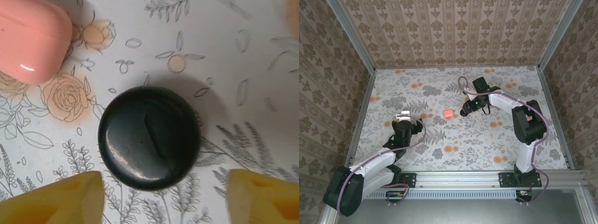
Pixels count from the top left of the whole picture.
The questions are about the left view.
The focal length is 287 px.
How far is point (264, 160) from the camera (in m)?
0.134
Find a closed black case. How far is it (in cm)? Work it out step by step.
Position in the image: (149, 138)
Edges: (149, 87), (149, 190)
Size in the image = 190 - 87 = 103 px
Real size ≈ 4.7 cm
Distance = focal length · real size / size in the image = 287 · 4.7 / 103 = 13.1 cm
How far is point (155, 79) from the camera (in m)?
0.147
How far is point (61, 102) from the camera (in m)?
0.160
